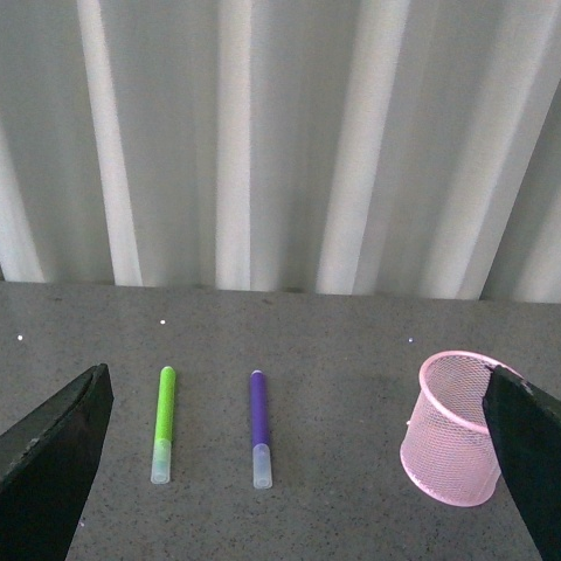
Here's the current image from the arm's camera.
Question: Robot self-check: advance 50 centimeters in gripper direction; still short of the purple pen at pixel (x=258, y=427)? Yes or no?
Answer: No.

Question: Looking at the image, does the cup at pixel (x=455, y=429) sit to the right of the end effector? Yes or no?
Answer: Yes.

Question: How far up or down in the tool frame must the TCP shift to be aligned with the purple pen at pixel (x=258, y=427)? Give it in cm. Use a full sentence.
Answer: In the end effector's frame, the vertical correction needed to align with the purple pen at pixel (x=258, y=427) is 26.3 centimeters down.

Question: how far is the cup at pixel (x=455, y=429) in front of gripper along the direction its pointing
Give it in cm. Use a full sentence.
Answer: Measured along the approach axis, the fingertips are short of the cup at pixel (x=455, y=429) by 16.8 centimeters.

